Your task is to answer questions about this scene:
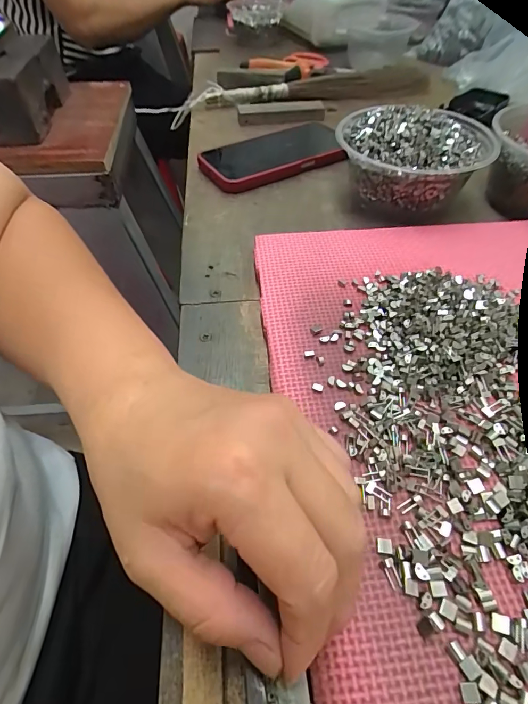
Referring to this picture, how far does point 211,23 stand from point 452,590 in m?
1.116

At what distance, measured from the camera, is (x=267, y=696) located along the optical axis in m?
0.140

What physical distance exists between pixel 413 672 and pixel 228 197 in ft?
1.262

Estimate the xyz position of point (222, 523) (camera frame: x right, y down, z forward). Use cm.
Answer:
(-1.2, 5.1, 11.9)

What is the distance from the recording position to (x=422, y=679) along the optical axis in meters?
0.155

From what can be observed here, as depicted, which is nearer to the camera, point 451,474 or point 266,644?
point 266,644

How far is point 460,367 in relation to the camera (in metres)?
0.244

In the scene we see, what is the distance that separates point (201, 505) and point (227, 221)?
0.307m

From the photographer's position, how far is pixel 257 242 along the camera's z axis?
332mm

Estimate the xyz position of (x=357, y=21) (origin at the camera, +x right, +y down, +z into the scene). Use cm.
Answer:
(17.0, -60.1, 73.4)

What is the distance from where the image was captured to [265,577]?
11.9 cm

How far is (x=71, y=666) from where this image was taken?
0.821 ft

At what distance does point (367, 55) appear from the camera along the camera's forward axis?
698mm

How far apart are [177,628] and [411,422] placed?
152mm

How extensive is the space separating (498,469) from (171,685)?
0.180 metres

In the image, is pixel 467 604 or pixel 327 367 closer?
pixel 467 604

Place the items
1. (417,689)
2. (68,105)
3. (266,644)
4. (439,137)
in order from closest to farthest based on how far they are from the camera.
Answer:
(266,644) → (417,689) → (439,137) → (68,105)

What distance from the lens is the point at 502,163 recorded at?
1.200 ft

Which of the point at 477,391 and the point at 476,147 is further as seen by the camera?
the point at 476,147

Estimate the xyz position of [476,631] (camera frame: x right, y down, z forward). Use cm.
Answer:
(8.6, 11.3, 16.4)

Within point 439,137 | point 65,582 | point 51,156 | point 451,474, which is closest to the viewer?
point 451,474

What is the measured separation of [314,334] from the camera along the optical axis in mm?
266

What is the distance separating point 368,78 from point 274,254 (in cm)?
43.6
